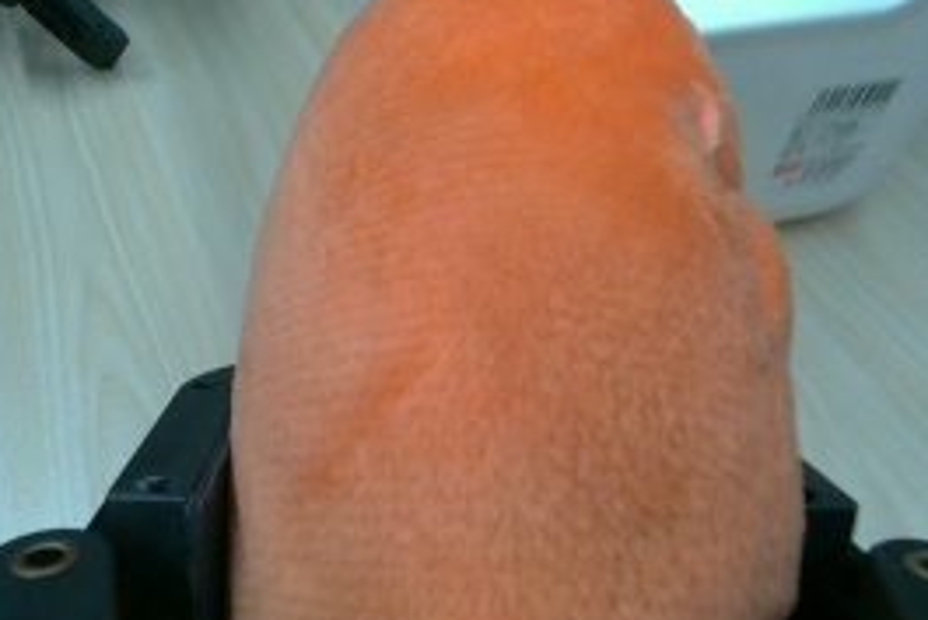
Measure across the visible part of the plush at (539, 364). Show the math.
True size ≈ 5.2 cm
Opposite edges: (239, 364), (789, 364)
Apparent size = 789 − 239 = 550 px
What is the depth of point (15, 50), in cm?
34.8
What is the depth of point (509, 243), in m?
0.066
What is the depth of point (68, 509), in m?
0.216
